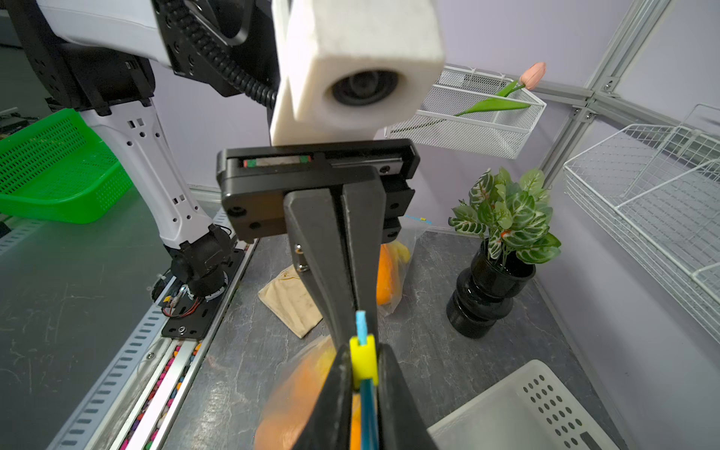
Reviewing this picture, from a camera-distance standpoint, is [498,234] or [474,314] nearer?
[498,234]

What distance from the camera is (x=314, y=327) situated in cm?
48.5

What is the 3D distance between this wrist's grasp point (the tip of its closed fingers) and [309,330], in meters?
0.419

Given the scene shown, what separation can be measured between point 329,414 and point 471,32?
654mm

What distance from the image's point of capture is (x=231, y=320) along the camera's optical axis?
47.7cm

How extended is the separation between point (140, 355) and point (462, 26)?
0.820 meters

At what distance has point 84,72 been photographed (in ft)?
0.864

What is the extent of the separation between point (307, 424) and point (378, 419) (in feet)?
0.076

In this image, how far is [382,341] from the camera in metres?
0.481

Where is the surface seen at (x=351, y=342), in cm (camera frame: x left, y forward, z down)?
(0.3, 8.7, 4.0)

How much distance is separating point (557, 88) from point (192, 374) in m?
0.875

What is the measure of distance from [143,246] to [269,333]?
374 millimetres

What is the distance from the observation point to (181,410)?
371mm

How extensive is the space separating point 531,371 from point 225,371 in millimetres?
505

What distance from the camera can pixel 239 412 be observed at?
378 millimetres

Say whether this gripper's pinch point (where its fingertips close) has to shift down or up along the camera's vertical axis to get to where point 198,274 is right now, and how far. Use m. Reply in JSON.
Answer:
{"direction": "down", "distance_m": 0.034}

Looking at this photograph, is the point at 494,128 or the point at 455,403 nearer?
the point at 455,403

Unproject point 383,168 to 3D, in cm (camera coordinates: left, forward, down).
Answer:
(-1.2, 13.8, -2.6)

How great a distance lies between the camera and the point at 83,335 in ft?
1.407

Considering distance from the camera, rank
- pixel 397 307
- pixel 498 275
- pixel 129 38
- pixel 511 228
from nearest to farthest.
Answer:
pixel 129 38
pixel 511 228
pixel 498 275
pixel 397 307

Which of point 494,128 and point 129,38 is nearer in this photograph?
point 129,38

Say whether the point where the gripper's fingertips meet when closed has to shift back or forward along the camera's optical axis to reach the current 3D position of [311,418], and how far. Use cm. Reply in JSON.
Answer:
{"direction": "back", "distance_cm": 3.3}

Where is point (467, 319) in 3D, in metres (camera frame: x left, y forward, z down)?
(-0.203, 0.480, 0.178)

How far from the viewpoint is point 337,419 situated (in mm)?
62

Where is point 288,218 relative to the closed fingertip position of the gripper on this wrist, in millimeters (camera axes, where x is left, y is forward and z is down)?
(31, 10, -51)

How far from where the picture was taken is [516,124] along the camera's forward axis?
0.484 meters

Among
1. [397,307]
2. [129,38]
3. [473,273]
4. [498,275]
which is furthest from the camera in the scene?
[397,307]
